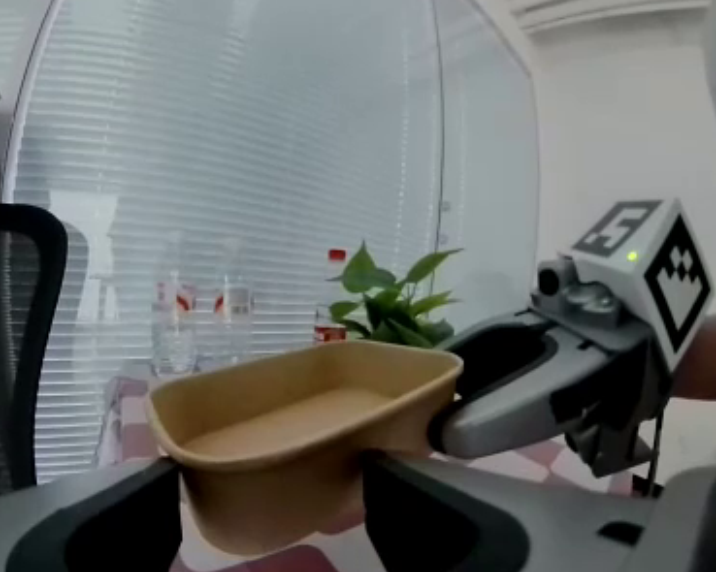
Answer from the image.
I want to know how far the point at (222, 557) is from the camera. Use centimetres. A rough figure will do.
12 centimetres
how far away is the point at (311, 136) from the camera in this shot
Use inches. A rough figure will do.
24 inches
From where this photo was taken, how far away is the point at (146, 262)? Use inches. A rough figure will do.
16 inches
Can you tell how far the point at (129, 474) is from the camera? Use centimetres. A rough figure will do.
5 centimetres
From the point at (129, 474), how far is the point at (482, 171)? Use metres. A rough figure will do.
1.30 metres
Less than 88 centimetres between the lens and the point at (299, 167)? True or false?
true
